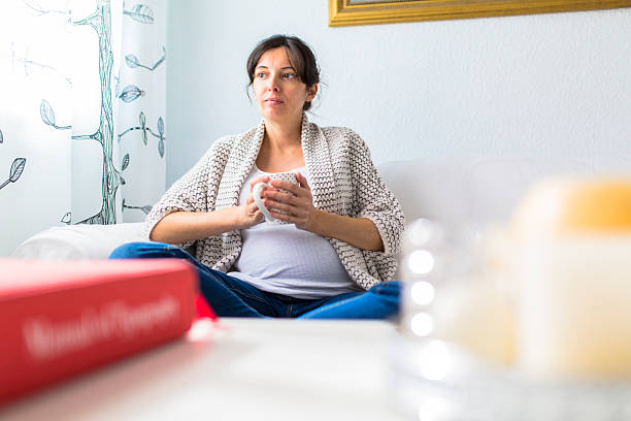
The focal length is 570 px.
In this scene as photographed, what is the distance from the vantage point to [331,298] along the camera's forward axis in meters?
1.39

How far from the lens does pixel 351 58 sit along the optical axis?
197 cm

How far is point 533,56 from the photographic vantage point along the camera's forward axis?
1844mm

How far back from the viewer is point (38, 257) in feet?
3.84

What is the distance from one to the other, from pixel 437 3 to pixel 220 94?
83cm

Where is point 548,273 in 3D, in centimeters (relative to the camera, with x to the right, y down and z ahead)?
(9, 2, 22)

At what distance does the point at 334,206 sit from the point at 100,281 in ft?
4.01

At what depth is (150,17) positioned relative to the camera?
1969 mm

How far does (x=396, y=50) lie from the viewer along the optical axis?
1938 millimetres

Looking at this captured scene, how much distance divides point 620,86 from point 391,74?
2.36 feet

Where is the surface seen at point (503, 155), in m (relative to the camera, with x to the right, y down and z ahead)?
(0.39, -0.11, 1.19)

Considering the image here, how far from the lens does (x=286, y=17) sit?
2033mm

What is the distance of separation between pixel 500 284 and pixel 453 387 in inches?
1.8

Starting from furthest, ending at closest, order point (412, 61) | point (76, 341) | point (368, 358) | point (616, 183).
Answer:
point (412, 61) > point (368, 358) > point (76, 341) > point (616, 183)

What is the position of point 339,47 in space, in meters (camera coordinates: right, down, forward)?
(0.08, -0.56, 1.98)

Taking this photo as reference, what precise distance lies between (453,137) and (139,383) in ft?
5.66

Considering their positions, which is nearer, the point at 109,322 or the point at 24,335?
the point at 24,335

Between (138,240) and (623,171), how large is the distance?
137 centimetres

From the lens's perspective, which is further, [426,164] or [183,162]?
[183,162]

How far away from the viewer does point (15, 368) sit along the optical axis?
262mm

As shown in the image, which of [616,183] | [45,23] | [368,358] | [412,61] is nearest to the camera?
[616,183]

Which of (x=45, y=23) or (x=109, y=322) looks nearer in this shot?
(x=109, y=322)

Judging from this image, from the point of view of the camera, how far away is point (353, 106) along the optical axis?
6.52ft
